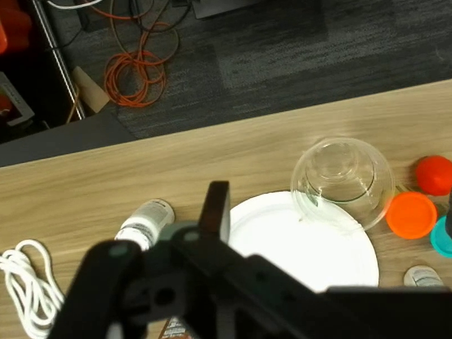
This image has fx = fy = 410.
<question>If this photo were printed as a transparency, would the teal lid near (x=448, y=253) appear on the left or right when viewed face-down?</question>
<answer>left</answer>
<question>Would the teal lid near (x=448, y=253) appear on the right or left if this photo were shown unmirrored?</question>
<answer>right</answer>
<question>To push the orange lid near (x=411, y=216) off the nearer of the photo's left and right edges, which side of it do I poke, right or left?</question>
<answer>left</answer>
